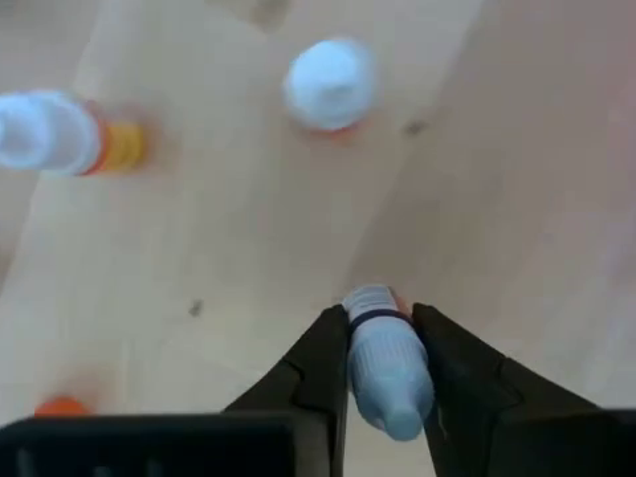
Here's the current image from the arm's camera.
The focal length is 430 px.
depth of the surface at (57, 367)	14.0 cm
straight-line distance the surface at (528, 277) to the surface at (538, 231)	1.5 cm
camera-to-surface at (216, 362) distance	14.0 cm
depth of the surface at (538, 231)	13.0 cm
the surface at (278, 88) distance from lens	12.3 cm
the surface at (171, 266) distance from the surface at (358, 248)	5.8 cm
